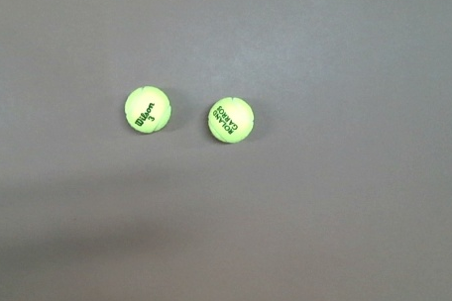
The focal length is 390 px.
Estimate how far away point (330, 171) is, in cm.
63.0
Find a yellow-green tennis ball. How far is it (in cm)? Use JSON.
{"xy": [230, 118], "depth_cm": 55.2}
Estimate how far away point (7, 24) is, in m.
0.59
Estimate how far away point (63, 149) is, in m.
0.62
